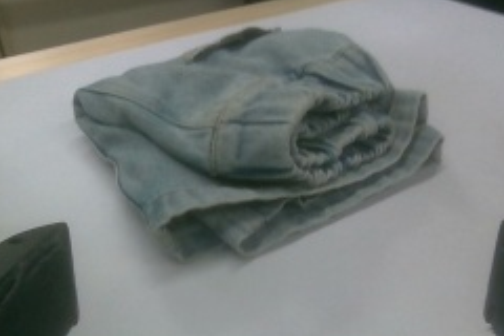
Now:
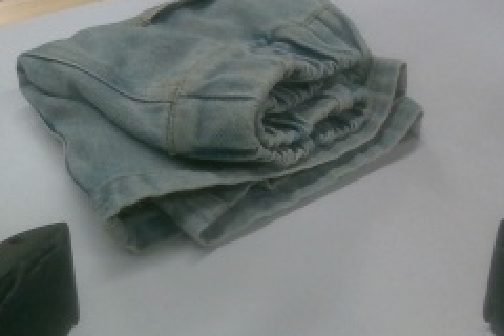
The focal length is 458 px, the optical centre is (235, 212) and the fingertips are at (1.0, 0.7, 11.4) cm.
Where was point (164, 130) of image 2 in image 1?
[206, 152]
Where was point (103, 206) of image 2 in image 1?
[155, 217]
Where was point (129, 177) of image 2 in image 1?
[177, 192]
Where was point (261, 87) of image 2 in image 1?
[295, 112]
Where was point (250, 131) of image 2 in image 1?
[286, 151]
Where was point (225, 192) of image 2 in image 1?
[262, 207]
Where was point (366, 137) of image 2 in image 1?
[390, 161]
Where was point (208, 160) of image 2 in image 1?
[247, 179]
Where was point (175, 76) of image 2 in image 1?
[216, 106]
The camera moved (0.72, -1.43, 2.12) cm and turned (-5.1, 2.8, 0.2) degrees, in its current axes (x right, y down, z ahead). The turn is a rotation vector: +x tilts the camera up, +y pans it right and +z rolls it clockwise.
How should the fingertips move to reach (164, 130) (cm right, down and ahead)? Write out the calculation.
Same point in image 1: (206, 152)
Lens distortion: small
Corrected for the turn = (206, 152) rotated by (5.1, -2.8, -0.2) degrees = (182, 110)
Shift in y = 110 - 130 = -20 px
Pixels from centre = 110 - 212 = -102 px
Depth = (focal length * move down - pixels from centre * move ahead) / shift = (458 * (-1.43) - (-102) * 2.12) / (-20) = (-654.94 - (-216.24)) / (-20) = -438.7 / (-20) = 21.9 cm
Right of the camera = (x - centre x) * depth / focal length = (164 - 235) * 21.9 / 458 = -3.4 cm
Down from the camera = (y - centre y) * depth / focal length = (130 - 212) * 21.9 / 458 = -3.9 cm
From the fingertips = (right, down, depth) - fingertips = (-3.4, -3.9, 21.9) - (1.0, 0.7, 11.4) = (-4.4, -4.6, 10.5) cm
If I closed now, would that point be between the fingertips? no
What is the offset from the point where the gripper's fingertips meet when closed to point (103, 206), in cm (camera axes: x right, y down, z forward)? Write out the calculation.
Same point in image 1: (155, 217)
Lens distortion: small
Corrected for the turn = (155, 217) rotated by (5.1, -2.8, -0.2) degrees = (131, 176)
Shift in y = 176 - 206 = -30 px
Pixels from centre = 176 - 212 = -36 px
Depth = (focal length * move down - pixels from centre * move ahead) / shift = (458 * (-1.43) - (-36) * 2.12) / (-30) = (-654.94 - (-76.32)) / (-30) = -578.62 / (-30) = 19.3 cm
Right of the camera = (x - centre x) * depth / focal length = (103 - 235) * 19.3 / 458 = -5.6 cm
Down from the camera = (y - centre y) * depth / focal length = (206 - 212) * 19.3 / 458 = -0.3 cm
From the fingertips = (right, down, depth) - fingertips = (-5.6, -0.3, 19.3) - (1.0, 0.7, 11.4) = (-6.6, -1.0, 7.9) cm
If I closed now, would that point be between the fingertips? no
